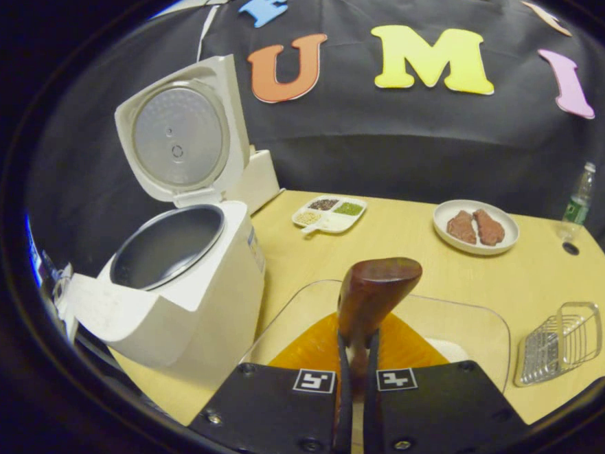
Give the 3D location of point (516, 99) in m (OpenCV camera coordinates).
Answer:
(0.570, -0.430, 0.287)

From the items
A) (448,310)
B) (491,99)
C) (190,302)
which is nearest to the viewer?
(190,302)

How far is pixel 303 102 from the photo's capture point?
62.6cm

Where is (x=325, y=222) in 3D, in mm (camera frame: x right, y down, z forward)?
(54, -11, 510)

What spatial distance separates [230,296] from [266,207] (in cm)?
47.9

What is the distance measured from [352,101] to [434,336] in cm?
68.7

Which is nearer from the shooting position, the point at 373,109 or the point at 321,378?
the point at 321,378

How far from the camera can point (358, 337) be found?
0.313ft

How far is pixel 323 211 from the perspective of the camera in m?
0.557

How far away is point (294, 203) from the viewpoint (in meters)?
0.665

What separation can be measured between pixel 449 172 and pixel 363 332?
62.8 centimetres

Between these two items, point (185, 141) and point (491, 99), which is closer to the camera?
point (185, 141)

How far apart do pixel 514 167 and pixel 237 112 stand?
71.0cm

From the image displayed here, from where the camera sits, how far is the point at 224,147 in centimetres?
27.7

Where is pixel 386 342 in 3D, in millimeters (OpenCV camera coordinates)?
(39, 67, 92)

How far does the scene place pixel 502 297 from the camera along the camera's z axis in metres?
0.217

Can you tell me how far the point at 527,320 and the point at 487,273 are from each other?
0.129m

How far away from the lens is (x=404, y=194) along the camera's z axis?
2.045 feet

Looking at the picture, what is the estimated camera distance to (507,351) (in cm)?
14.1

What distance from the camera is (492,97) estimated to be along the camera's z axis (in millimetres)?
339

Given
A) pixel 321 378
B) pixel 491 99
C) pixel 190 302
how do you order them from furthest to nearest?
pixel 491 99 > pixel 190 302 > pixel 321 378

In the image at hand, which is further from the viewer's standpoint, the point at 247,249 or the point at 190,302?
the point at 247,249

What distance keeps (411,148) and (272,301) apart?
571mm
